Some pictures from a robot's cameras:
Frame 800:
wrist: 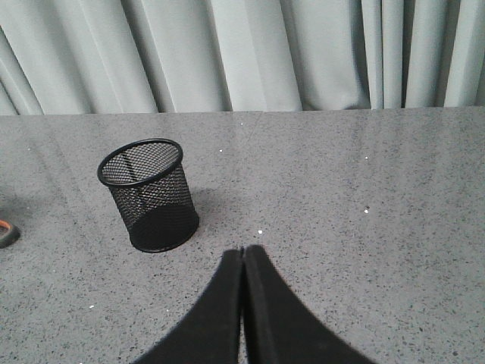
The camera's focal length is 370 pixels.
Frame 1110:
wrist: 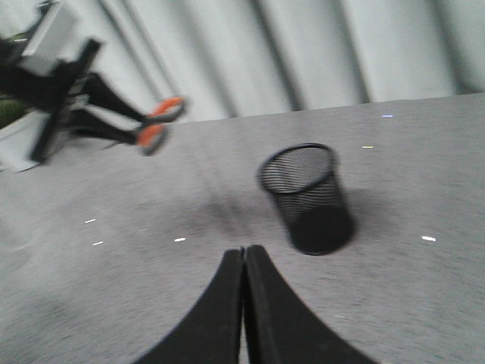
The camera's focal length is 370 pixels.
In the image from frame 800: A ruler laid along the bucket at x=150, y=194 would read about 12.6 centimetres.
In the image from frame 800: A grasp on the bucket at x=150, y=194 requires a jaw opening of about 7.5 centimetres.
